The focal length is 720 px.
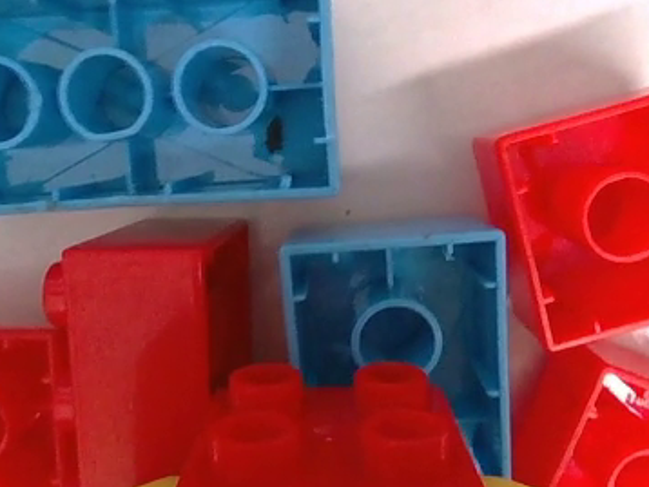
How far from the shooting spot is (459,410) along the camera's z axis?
11.3 cm

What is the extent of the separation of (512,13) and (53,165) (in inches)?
3.18

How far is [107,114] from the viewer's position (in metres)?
0.11

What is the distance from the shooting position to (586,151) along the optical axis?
102 mm

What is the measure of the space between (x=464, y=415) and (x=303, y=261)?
3.5 cm

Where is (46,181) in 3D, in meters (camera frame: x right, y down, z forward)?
(-0.047, -0.010, 0.121)

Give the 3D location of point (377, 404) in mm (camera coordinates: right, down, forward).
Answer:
(6, 19, 84)

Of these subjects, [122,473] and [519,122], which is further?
[519,122]

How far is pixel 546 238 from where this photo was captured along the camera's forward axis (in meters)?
0.11

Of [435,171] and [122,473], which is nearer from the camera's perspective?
[122,473]

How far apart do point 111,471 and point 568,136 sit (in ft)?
0.26

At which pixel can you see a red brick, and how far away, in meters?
(325, 480), 0.069 meters

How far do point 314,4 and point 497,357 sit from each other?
0.06 meters

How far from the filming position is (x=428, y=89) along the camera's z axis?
12.0 centimetres

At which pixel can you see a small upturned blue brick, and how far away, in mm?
(394,335), 108 mm

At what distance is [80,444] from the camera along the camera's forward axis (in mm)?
97

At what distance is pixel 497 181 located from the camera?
0.342 ft

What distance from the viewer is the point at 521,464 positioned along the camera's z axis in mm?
114
